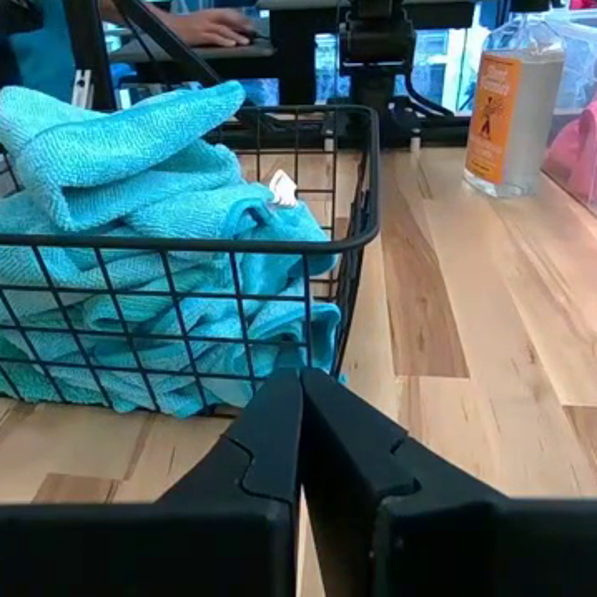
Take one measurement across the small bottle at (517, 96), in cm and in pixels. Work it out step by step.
Physical span: about 7.4 cm
Edge pixels: (476, 87), (554, 104)
Span in pixels = sqrt((554 - 476)^2 + (104 - 87)^2) = 80 px
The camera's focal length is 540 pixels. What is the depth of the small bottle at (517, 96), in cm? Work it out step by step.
Depth = focal length * physical span / span in pixels = 540 * 7.4 / 80 = 50.0 cm
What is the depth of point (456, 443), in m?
0.28
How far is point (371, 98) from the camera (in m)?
0.67
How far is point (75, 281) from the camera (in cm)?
24.9
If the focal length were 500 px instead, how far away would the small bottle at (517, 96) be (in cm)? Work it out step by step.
Depth = focal length * physical span / span in pixels = 500 * 7.4 / 80 = 46.2 cm
